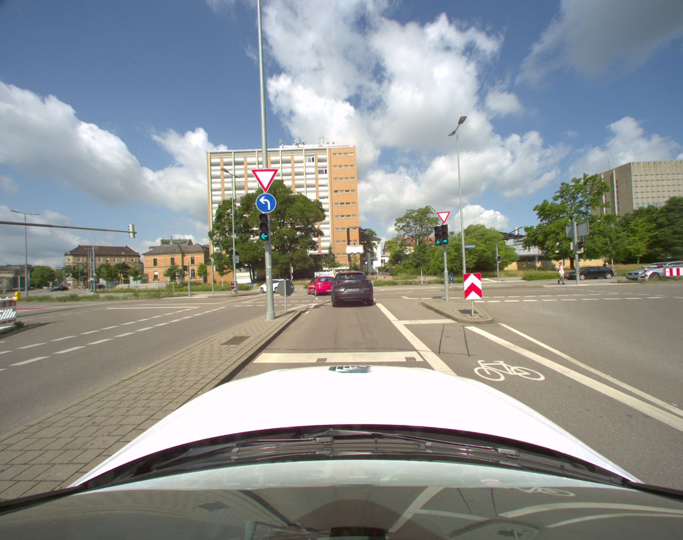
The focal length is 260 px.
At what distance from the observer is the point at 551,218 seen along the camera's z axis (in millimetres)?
43645

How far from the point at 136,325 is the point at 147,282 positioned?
8664 centimetres

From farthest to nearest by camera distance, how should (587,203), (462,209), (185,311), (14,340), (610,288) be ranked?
(587,203) > (462,209) > (610,288) > (185,311) > (14,340)

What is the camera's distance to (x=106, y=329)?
8.46m

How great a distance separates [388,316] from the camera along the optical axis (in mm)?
8318

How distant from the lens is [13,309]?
10.1 meters

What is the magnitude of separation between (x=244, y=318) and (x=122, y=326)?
4.27 meters

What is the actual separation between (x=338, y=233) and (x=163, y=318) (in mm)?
64712

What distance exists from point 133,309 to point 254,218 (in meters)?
31.1

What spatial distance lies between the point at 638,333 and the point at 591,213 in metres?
47.1

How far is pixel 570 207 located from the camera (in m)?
41.6

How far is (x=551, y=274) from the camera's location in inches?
1199

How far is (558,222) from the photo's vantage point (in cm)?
3836

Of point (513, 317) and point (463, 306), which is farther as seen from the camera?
point (463, 306)

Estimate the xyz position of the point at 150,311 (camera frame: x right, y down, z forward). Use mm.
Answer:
(-10025, 2184, 13095)

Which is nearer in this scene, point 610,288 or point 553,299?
point 553,299

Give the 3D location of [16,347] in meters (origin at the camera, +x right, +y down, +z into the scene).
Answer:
(-8.51, 2.00, 6.60)

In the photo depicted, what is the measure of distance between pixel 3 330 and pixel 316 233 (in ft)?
150

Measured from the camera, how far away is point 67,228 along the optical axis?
658 inches

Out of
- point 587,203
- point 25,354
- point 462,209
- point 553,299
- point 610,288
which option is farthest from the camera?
point 587,203

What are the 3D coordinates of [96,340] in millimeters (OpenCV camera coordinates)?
(-6575, 1869, 6717)

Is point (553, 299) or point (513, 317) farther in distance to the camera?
point (553, 299)

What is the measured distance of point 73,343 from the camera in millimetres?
6578
